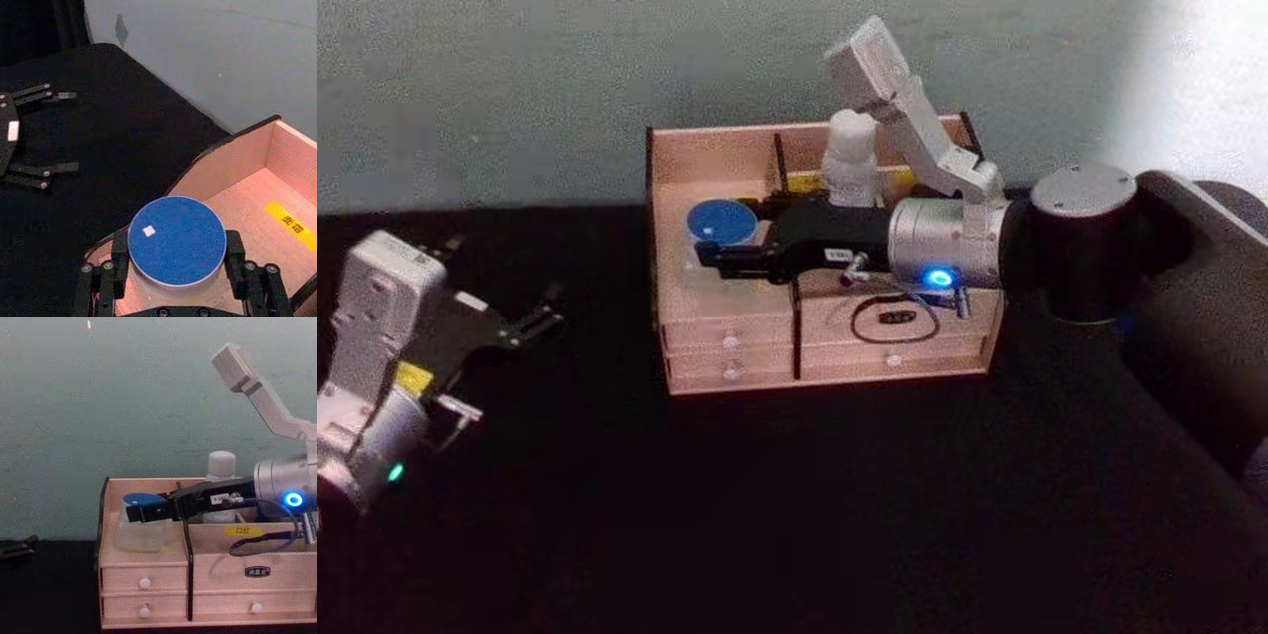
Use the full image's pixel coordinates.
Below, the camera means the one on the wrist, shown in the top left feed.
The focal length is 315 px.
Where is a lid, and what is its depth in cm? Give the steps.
Pixel: (177, 240)
Opposite edges: (127, 241), (226, 241)
Span in the image = 226 − 127 = 99 px
Real span ≈ 4.7 cm
Depth = focal length × real span ÷ span in the image = 315 × 4.7 ÷ 99 = 15.0 cm
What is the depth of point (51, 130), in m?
0.50
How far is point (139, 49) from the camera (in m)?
0.66
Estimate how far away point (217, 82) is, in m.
0.46
